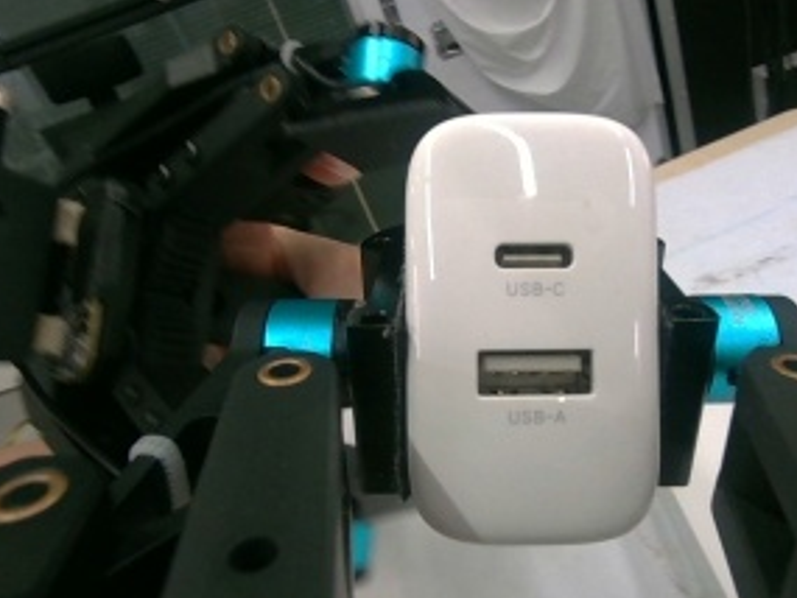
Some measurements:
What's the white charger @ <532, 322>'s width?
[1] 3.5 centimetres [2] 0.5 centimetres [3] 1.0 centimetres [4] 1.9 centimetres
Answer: [1]
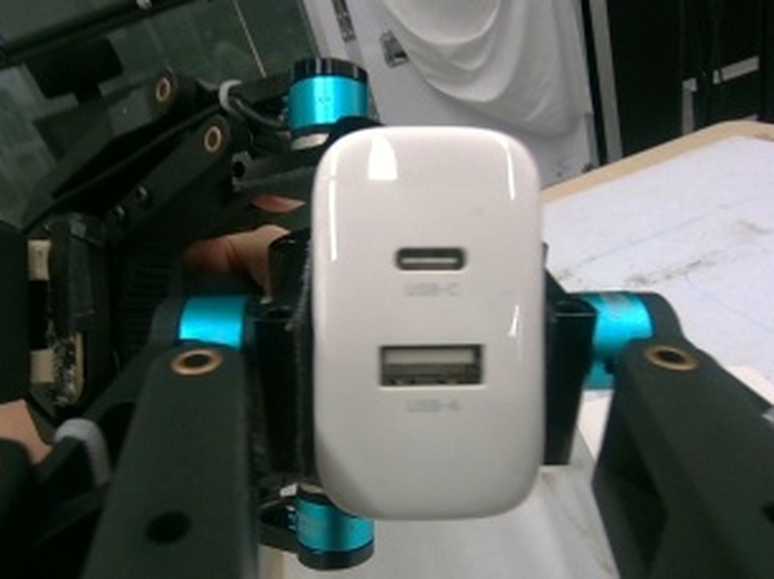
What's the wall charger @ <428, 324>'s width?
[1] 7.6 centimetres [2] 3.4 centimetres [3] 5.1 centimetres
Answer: [2]
